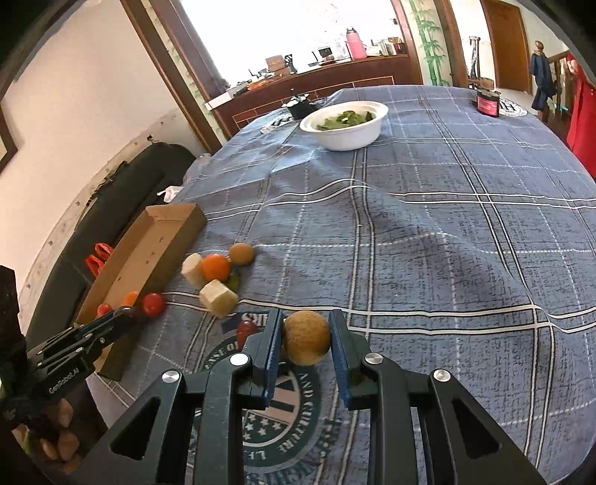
1. How much is the distance from the surface at (456, 274) to the round tan fruit at pixel (306, 343)?
13.5 centimeters.
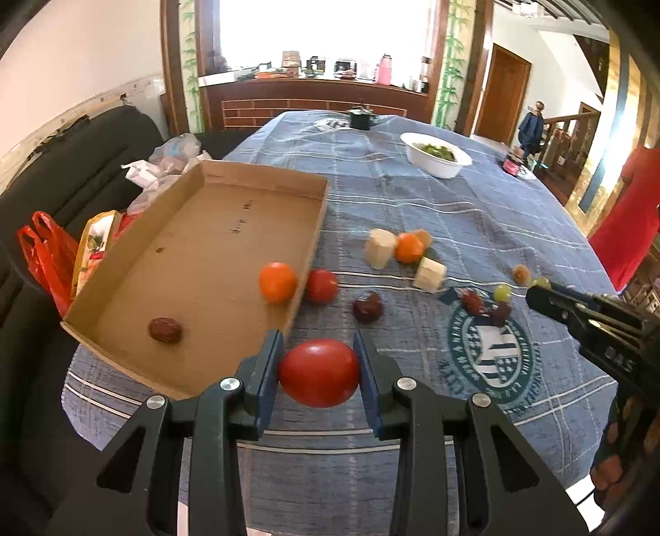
2. How much is the distance from the cardboard tray at pixel (124, 264) to the red tomato at pixel (320, 373)?
26.3 centimeters.
